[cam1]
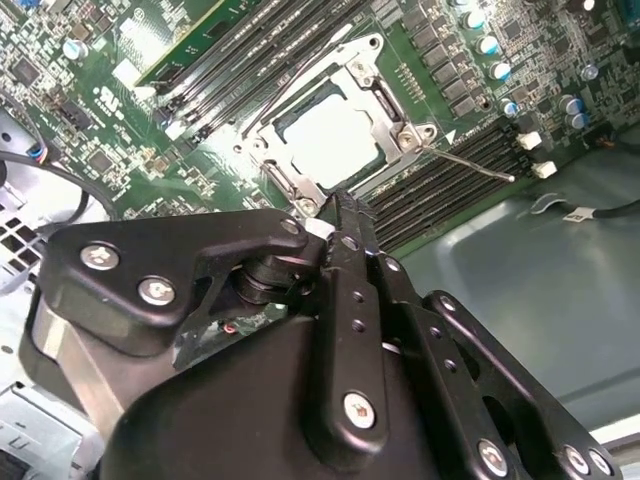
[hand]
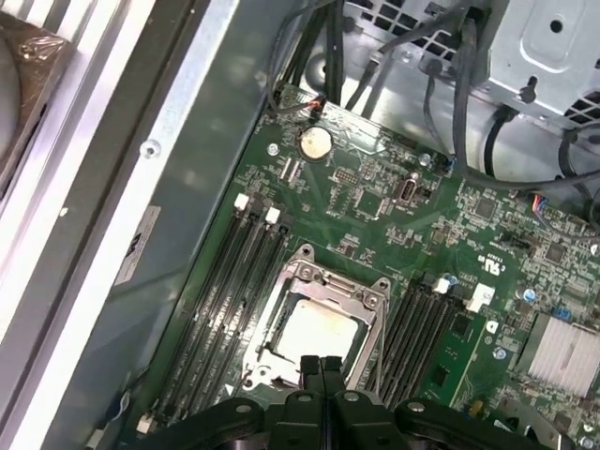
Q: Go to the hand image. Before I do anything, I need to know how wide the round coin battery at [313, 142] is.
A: 0.02 metres
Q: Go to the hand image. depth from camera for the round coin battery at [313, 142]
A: 0.24 metres
